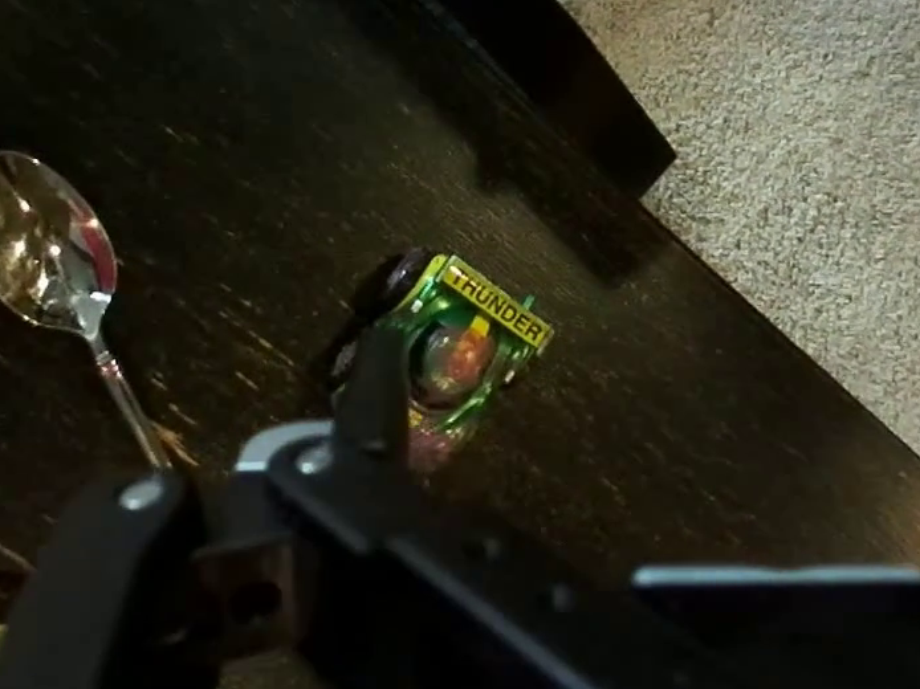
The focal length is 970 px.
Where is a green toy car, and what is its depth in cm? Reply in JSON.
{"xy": [473, 331], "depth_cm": 36.9}
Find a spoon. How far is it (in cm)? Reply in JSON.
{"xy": [37, 232], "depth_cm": 34.6}
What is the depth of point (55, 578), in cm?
9.4
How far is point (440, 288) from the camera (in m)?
0.374
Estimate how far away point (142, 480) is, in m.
0.109
